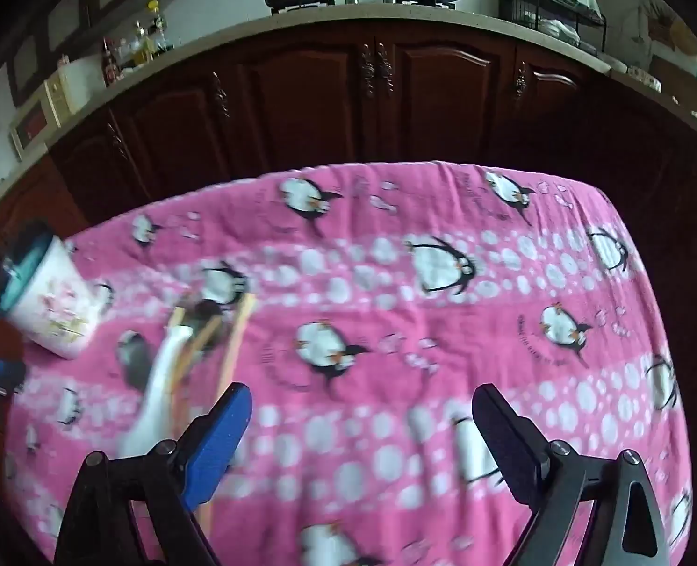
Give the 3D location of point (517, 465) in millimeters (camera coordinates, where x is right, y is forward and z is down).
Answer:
(51, 63, 54)

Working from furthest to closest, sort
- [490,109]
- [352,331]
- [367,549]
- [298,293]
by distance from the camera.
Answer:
1. [490,109]
2. [298,293]
3. [352,331]
4. [367,549]

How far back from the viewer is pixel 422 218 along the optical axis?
26.9 centimetres

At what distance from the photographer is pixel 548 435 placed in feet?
0.469

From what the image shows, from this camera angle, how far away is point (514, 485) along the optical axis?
61 millimetres

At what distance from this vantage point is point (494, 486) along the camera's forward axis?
12.8cm

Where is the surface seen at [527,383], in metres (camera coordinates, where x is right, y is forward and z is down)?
(0.132, 0.174, 0.072)

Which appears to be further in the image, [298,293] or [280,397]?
[298,293]

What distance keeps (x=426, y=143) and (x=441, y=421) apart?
84.0 cm

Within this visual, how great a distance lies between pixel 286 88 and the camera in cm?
63.4

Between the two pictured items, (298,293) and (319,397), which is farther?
(298,293)

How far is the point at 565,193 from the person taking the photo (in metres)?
0.280

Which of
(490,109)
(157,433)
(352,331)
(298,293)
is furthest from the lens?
(490,109)

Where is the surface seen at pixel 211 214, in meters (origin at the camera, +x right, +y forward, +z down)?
(-0.144, 0.275, -0.074)

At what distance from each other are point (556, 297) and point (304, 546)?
11.29 inches

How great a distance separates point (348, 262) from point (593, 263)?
0.884ft

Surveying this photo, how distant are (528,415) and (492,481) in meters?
0.054

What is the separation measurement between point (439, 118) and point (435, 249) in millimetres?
698

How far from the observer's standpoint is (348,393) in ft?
0.625

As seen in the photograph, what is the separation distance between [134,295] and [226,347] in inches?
6.01

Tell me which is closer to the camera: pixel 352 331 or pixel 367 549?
pixel 367 549

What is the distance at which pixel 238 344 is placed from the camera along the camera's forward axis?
0.226 metres

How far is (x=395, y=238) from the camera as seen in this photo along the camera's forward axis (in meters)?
0.266
